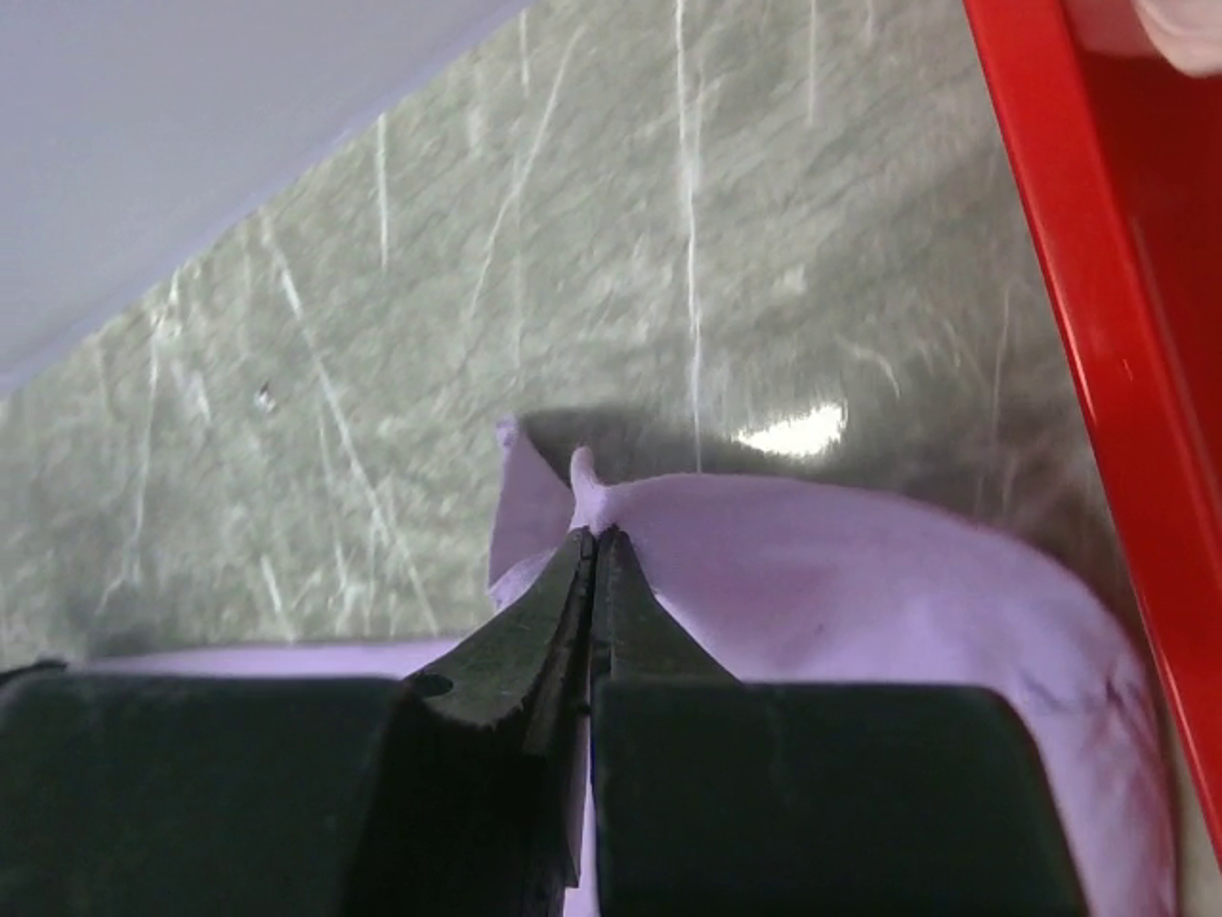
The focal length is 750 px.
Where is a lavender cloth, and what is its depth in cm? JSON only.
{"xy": [799, 581], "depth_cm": 22.8}
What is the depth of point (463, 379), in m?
0.31
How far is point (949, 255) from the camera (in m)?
0.21
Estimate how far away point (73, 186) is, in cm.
32.2
